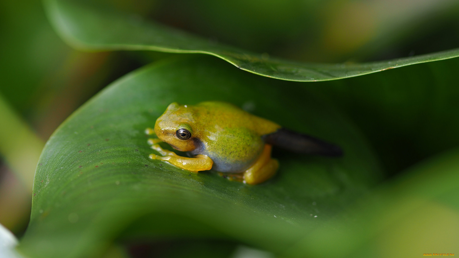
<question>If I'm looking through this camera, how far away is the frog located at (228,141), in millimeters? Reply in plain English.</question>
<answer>Along the camera's viewing axis, the frog located at (228,141) is 39 mm out.</answer>
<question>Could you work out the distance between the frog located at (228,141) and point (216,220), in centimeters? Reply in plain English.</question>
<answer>From the frog located at (228,141) to point (216,220) it is 1.6 cm.</answer>
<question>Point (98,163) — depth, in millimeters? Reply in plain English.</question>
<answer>Relative to the camera, point (98,163) sits at a depth of 28 mm.</answer>
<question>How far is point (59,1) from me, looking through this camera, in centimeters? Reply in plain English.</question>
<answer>In camera coordinates, point (59,1) has a depth of 4.9 cm.</answer>
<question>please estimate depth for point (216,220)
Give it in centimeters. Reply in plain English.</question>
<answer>In camera coordinates, point (216,220) has a depth of 2.4 cm.</answer>
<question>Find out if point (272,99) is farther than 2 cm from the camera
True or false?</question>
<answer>True.</answer>
